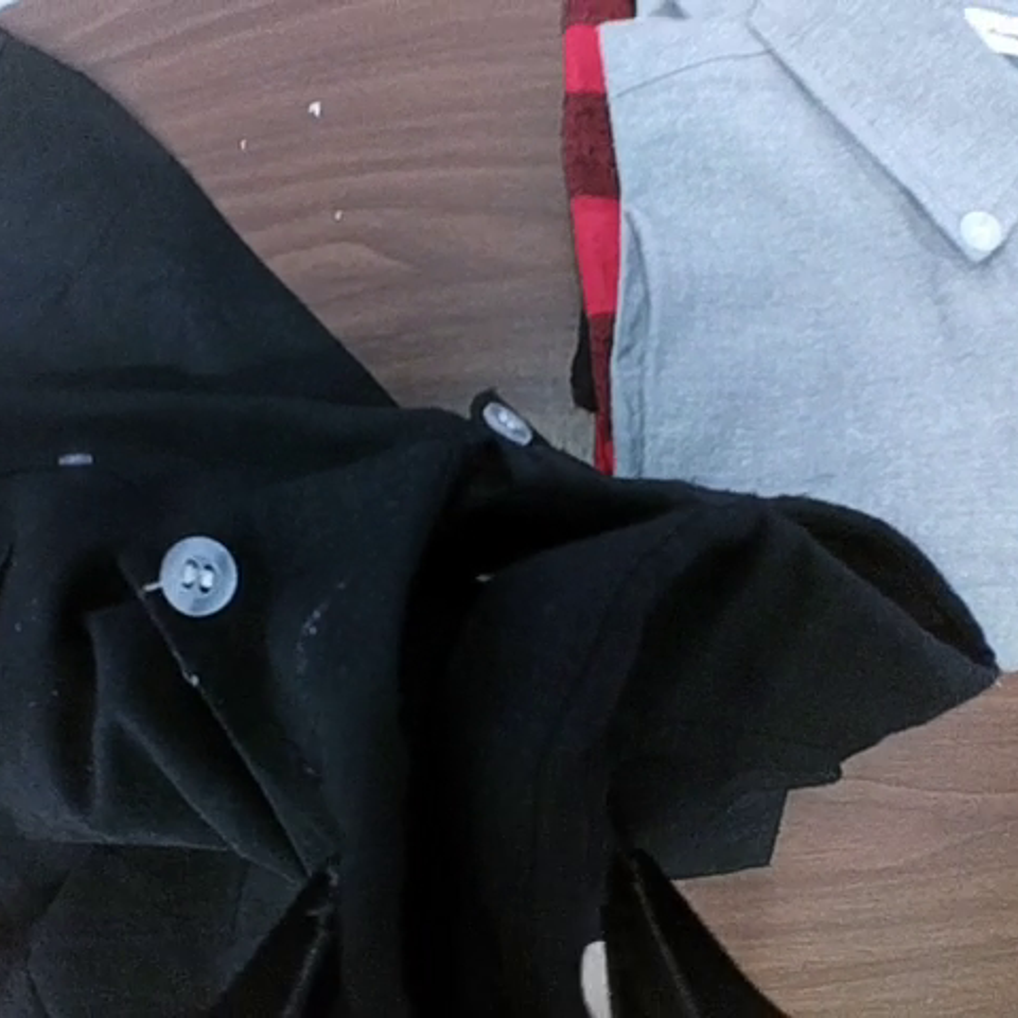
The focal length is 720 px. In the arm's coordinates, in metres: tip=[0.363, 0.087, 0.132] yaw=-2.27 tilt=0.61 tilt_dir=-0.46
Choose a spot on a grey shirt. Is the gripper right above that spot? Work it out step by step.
Grey shirt: at (847, 319)
Going straight down, the gripper lands at: (550, 753)
Offset right in the image ≈ 0.084 m
Offset up in the image ≈ 0.111 m
Image right, in the arm's axes = (cos(yaw), sin(yaw)) = (cos(-2.27), sin(-2.27)) = (-0.644, -0.765)
Image up, in the arm's axes = (-sin(yaw), cos(yaw)) = (0.765, -0.644)
Move = offset right · image right + offset up · image up = 0.084 · (-0.644, -0.765) + 0.111 · (0.765, -0.644) = (0.031, -0.136) m
New position = tip + move = (0.363, 0.087) + (0.031, -0.136) = (0.394, -0.049) m
Length of the move = √(0.031² + (-0.136)²) = 0.139 m
Lined up (within 0.02 m)? 0.139 ≥ 0.02, so no
